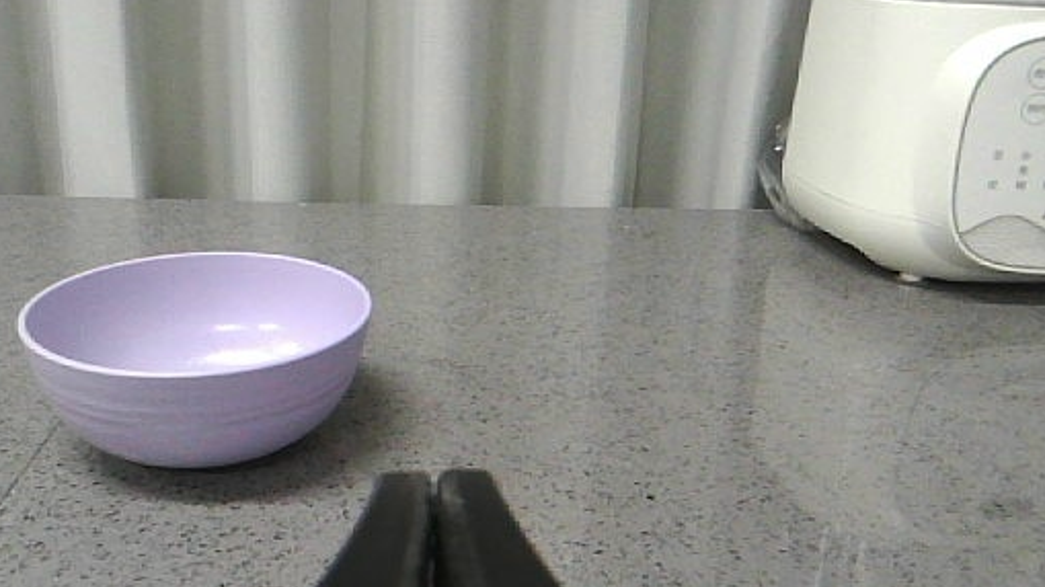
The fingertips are one hundred thirty-one millimetres off the counter.
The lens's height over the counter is two hundred millimetres.
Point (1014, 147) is ninety-three millimetres above the counter.
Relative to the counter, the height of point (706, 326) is zero millimetres.
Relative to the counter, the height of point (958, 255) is thirty millimetres.
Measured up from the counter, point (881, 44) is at one hundred forty millimetres.
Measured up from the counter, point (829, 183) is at fifty-one millimetres.
